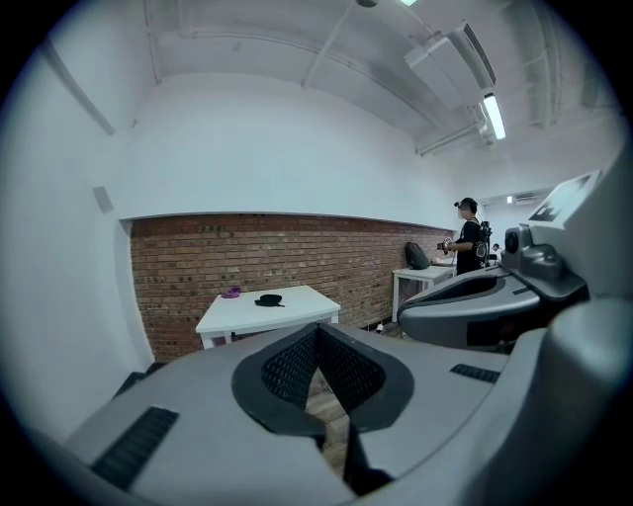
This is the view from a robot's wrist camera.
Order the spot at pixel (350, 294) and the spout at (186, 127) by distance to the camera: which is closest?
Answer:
Can't see any spout.
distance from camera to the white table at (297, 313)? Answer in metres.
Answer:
0.82 m.
